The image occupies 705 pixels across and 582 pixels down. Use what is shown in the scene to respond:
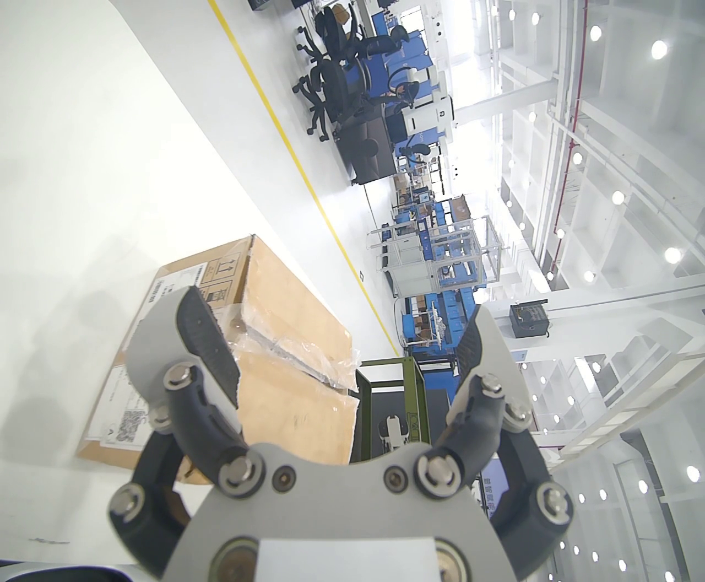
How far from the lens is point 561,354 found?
446.0cm

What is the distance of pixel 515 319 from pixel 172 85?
5324 mm

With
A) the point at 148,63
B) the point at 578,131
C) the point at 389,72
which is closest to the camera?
the point at 148,63

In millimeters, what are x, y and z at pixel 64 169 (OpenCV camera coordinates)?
(-307, -136, 264)

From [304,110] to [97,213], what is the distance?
9.477 feet

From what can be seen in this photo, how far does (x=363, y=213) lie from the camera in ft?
13.158

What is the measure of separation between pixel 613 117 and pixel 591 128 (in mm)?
568

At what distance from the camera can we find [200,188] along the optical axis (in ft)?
1.463

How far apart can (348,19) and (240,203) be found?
3.482 m

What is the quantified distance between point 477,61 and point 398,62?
3.439 metres

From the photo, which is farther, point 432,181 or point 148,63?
point 432,181

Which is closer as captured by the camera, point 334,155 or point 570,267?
point 334,155

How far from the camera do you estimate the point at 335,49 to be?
258.6 centimetres

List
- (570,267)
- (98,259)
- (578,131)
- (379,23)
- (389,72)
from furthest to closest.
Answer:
(570,267)
(578,131)
(379,23)
(389,72)
(98,259)

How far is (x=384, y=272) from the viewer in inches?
178.51

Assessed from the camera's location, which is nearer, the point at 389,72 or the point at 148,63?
the point at 148,63

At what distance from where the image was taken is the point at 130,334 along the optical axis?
1.005 feet

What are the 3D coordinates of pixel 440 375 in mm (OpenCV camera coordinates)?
(1753, 1466, 4699)

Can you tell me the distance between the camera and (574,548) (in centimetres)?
479.0

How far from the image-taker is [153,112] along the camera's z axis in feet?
1.235

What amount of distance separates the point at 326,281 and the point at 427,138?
248.3cm

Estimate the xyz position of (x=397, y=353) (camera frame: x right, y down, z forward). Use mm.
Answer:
(932, 1027, 4541)

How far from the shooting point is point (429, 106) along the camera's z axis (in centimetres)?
311.4
